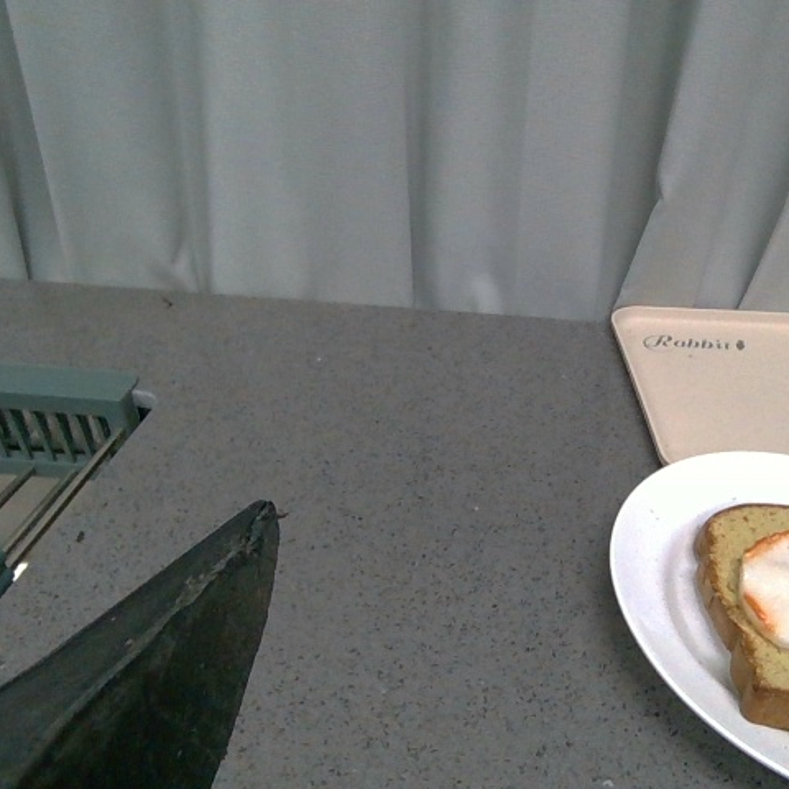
After spinning the image a full circle, would the plate at (661, 516) lie left or right of centre?
right
Is more or less of the plate at (661, 516) found on the photo's right half than on its left half?
more
